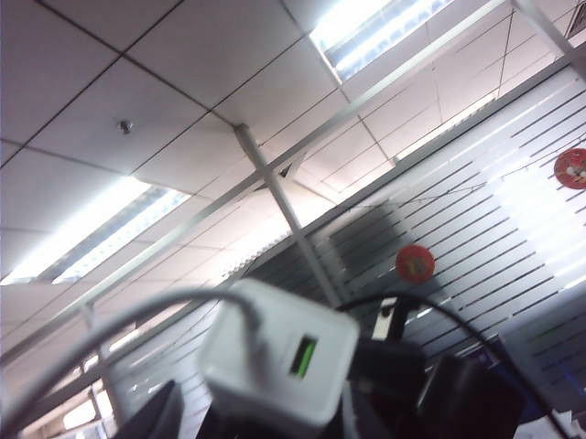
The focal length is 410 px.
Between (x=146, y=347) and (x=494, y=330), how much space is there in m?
1.74

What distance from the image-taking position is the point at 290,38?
1.82 m

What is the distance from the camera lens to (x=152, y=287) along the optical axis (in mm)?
3315

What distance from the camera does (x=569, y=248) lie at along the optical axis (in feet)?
5.30

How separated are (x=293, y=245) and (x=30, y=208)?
1.24m

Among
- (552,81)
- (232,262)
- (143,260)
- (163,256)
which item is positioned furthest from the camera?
(232,262)

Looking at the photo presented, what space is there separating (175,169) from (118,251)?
855 millimetres

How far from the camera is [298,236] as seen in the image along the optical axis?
6.610 ft

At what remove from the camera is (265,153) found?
2.54m

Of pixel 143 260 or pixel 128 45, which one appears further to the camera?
pixel 143 260

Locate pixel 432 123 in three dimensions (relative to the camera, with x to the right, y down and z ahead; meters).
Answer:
(1.052, -0.782, 3.334)

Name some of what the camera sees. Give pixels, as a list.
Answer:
- Type-C charging cable (109, 327)

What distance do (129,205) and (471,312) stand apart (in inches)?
71.51

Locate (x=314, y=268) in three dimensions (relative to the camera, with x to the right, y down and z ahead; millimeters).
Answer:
(64, 227, 1969)

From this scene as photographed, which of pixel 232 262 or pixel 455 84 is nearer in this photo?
pixel 455 84

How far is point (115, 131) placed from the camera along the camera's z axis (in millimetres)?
1785

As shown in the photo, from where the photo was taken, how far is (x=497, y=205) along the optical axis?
1.74 m

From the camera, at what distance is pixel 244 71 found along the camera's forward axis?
72.94 inches
